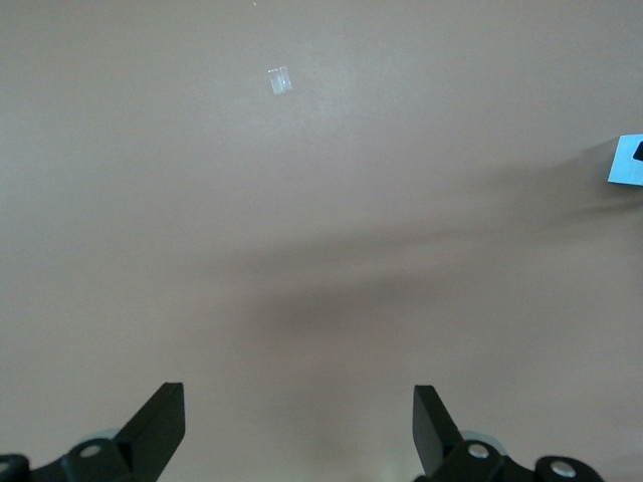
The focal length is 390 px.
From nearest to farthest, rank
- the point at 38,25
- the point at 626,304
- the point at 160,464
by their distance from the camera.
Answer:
1. the point at 160,464
2. the point at 38,25
3. the point at 626,304

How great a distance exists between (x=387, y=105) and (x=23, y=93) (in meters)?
0.46

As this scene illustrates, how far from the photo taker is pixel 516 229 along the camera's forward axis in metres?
0.53

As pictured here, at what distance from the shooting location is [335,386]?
59.3cm

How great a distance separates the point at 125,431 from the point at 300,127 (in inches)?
17.30

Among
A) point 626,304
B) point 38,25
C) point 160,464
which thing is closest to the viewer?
point 160,464

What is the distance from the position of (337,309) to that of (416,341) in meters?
0.13

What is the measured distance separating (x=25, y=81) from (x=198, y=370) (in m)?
0.45

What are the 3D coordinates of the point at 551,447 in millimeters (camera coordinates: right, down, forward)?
(363, 324, 619)

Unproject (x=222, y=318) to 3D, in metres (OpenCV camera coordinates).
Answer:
(-0.149, 0.107, 0.567)

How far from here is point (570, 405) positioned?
1.967ft

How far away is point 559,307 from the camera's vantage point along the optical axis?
560 mm

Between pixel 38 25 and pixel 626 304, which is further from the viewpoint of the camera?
pixel 626 304

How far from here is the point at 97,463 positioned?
0.10m

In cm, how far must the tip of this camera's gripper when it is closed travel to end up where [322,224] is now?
37.9

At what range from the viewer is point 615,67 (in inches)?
18.94

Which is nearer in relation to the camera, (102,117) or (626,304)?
(102,117)

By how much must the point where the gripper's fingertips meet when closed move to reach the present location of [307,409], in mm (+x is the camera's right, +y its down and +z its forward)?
(-16, 193, 439)

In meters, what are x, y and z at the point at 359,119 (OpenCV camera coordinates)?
(0.044, -0.161, 0.499)

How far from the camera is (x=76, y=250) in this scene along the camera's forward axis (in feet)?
1.78

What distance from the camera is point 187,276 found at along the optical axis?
55.2 cm

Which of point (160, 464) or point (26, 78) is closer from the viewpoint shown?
point (160, 464)

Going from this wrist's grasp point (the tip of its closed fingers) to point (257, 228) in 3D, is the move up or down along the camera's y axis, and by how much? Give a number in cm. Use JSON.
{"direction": "up", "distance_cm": 8.5}

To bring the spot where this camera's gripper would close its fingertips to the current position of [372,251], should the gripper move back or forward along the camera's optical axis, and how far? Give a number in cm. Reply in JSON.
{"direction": "forward", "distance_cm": 37.7}

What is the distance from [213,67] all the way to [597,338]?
658mm

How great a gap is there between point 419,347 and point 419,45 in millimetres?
411

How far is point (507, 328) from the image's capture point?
0.57m
